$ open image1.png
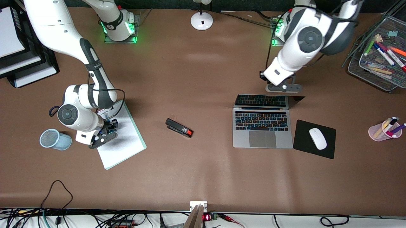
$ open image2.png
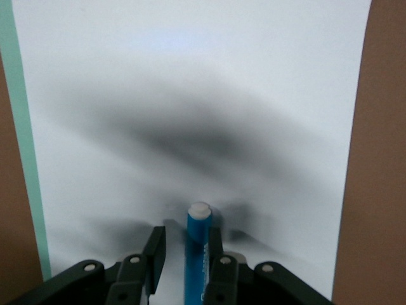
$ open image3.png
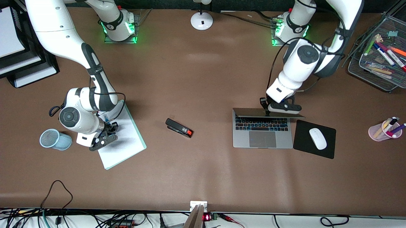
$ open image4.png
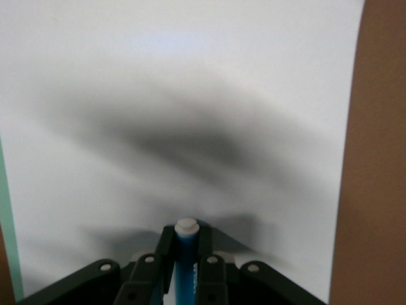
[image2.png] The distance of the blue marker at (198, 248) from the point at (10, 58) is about 17.2 centimetres.
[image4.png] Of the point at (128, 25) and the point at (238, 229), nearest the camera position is the point at (128, 25).
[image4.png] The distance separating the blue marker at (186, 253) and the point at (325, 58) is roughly 14.0 centimetres.
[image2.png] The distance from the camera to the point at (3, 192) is 17.4 centimetres.
